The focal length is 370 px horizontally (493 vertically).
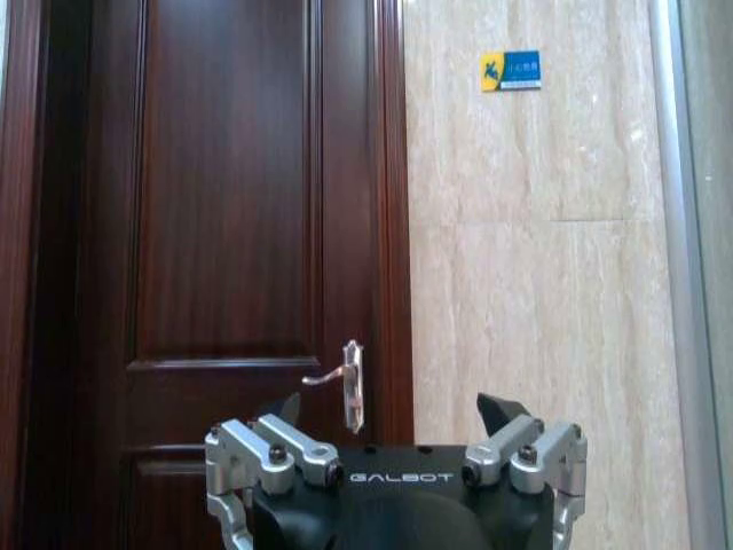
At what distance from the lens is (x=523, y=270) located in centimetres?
70.9

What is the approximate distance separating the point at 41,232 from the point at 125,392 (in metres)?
0.296

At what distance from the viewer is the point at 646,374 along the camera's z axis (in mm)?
679

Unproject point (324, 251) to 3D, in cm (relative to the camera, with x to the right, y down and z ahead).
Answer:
(-10.1, -4.9, 82.2)

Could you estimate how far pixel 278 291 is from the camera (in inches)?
32.19

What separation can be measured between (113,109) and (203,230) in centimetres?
31.3

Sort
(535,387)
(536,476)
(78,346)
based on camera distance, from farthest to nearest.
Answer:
1. (78,346)
2. (535,387)
3. (536,476)

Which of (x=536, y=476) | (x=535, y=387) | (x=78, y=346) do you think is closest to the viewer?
(x=536, y=476)

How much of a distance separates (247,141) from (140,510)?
646 millimetres

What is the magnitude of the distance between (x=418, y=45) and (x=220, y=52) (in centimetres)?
46.7

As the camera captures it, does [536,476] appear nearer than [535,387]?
Yes

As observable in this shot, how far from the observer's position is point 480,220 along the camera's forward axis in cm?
72.3

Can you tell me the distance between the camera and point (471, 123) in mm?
744

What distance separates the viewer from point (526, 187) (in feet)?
2.382

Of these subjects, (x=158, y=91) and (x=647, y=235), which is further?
(x=158, y=91)

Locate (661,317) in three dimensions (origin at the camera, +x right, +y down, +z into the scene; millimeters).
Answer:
(545, 53, 689)

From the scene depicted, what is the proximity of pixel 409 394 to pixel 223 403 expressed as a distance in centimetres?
40.8

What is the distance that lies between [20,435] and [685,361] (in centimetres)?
124.2

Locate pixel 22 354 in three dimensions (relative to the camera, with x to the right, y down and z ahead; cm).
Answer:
(-67.4, 10.8, 71.3)

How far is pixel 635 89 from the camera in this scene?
737 mm

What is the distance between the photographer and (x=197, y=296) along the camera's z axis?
2.701 ft

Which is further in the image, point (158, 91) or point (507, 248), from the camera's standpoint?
point (158, 91)

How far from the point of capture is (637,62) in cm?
74.2
